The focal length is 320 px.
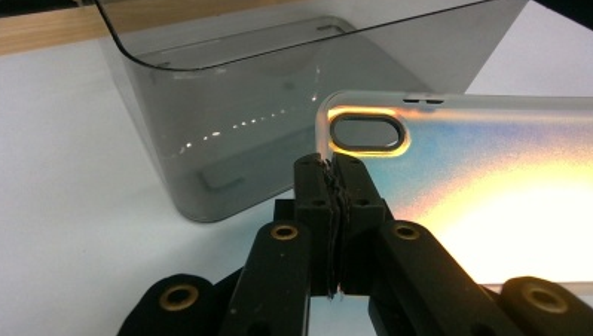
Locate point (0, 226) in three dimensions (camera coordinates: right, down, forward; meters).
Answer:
(-0.149, 0.029, 0.160)

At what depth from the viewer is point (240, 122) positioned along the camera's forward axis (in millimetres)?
127

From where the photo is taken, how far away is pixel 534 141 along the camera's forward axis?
111 mm

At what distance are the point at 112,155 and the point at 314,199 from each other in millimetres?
164

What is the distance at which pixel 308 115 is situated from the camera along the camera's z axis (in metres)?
0.150

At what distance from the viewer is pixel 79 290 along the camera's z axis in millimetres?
147

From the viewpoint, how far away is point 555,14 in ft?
1.352

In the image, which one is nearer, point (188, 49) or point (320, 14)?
point (188, 49)

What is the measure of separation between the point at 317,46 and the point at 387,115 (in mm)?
36

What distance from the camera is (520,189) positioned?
0.333 ft

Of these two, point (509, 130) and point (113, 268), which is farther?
point (113, 268)

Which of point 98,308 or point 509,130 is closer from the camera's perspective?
point 509,130

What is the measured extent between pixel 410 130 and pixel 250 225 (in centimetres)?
10.3

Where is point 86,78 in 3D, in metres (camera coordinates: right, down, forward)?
(-0.153, -0.066, 0.234)

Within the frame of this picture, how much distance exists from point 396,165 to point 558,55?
1.195 ft

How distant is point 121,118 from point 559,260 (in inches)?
9.28

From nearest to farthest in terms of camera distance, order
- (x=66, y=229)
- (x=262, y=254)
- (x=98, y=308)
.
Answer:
(x=262, y=254) < (x=98, y=308) < (x=66, y=229)

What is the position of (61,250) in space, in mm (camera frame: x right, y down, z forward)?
(-116, 41, 157)

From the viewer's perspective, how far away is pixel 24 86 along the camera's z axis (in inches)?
8.70

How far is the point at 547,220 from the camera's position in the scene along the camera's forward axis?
0.320ft

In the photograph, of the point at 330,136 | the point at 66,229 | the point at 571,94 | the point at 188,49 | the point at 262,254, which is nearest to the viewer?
the point at 262,254

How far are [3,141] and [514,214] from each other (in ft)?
0.858

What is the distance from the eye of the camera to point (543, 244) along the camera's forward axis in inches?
3.74
